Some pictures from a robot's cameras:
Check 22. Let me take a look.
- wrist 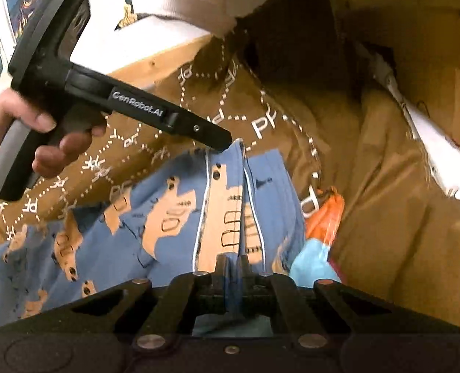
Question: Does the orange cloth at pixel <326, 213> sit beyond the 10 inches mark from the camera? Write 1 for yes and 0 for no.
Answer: 0

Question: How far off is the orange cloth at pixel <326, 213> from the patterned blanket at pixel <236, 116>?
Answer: 6.3 inches.

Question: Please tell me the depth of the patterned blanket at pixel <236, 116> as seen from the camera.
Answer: 11.4 inches.

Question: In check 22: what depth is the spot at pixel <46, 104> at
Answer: 6.7 inches.

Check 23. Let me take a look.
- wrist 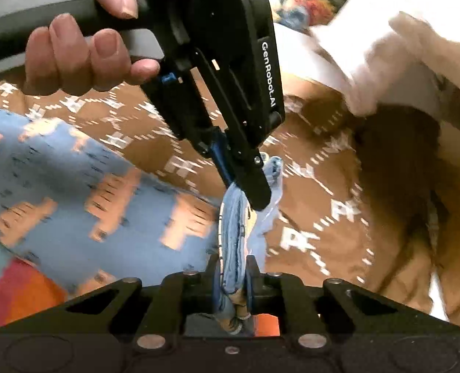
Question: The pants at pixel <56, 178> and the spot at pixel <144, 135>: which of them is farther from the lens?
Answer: The spot at pixel <144, 135>.

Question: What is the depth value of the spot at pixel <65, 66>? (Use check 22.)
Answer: 6.0 inches.

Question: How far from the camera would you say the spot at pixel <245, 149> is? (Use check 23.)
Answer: 6.1 inches.

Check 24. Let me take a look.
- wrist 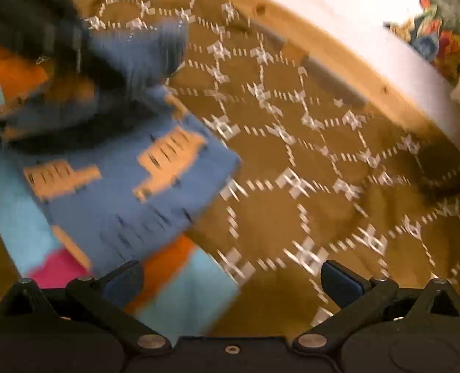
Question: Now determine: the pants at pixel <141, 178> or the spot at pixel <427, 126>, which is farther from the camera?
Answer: The spot at pixel <427, 126>.

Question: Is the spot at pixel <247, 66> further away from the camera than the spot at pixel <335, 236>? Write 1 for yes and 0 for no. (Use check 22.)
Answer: 1

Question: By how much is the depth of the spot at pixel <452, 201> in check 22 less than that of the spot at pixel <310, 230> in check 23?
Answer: 5.8 inches.

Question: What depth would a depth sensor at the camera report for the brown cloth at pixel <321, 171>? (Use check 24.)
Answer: 12.1 inches.

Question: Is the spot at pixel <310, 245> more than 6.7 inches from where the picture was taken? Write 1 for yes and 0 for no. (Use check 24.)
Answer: 1

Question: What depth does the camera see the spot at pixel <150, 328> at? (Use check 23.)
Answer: 2.3 inches.

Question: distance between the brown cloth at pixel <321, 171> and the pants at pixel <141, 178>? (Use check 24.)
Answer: 7.8 inches.

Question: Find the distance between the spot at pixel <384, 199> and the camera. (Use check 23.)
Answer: 12.1 inches.

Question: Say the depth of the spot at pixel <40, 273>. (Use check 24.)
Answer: 6.4 inches.

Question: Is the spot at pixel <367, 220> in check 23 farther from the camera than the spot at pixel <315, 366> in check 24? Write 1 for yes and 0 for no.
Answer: 1

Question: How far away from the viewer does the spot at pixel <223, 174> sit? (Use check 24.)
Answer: 9.8 inches.

